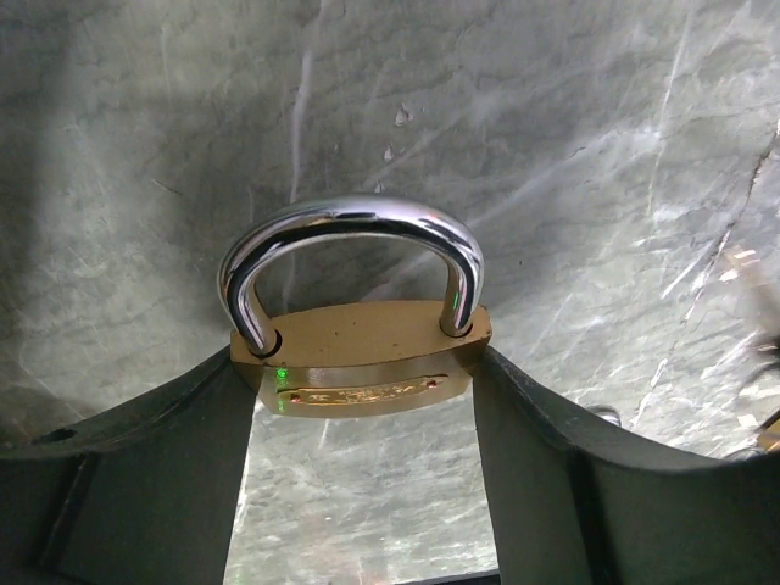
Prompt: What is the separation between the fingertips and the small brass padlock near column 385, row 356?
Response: 1.1 in

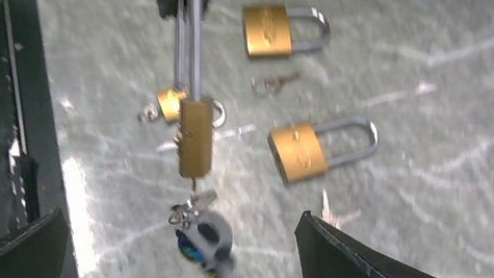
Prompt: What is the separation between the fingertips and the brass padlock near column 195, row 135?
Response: 1.3 in

